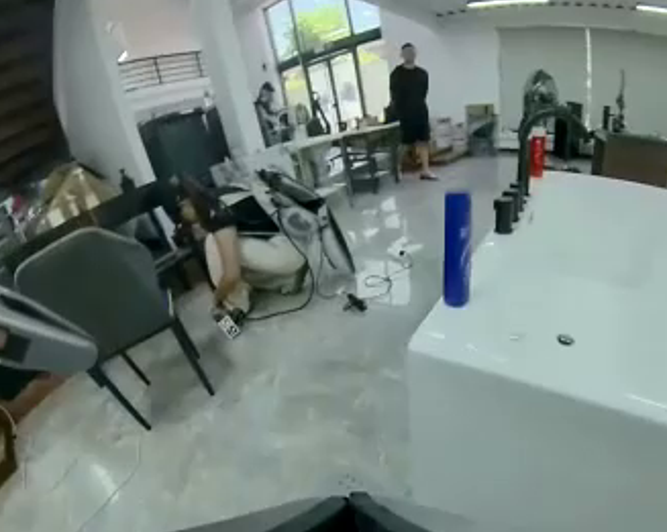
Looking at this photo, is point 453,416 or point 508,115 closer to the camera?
point 453,416

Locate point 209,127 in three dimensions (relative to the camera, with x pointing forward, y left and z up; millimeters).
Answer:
(2533, 1032, 1197)

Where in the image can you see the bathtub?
(653,331)

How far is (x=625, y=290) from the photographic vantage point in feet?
1.369

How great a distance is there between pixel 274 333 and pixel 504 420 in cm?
129.6

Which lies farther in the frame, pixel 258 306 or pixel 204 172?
pixel 204 172

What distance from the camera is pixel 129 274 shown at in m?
0.855

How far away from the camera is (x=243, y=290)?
173.7 cm

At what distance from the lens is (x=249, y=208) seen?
152.3cm

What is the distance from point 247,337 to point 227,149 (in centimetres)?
186.9

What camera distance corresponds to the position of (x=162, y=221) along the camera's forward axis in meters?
2.438

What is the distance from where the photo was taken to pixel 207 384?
1176 mm

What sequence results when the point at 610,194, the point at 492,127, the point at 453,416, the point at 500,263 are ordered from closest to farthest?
the point at 453,416
the point at 500,263
the point at 610,194
the point at 492,127

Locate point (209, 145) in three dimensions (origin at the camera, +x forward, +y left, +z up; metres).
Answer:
(2.542, 1.029, 1.037)

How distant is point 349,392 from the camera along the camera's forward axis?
1.053m

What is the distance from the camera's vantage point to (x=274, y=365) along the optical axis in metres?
1.281

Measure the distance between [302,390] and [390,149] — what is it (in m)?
3.761

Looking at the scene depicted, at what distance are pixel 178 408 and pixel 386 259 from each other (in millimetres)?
1474
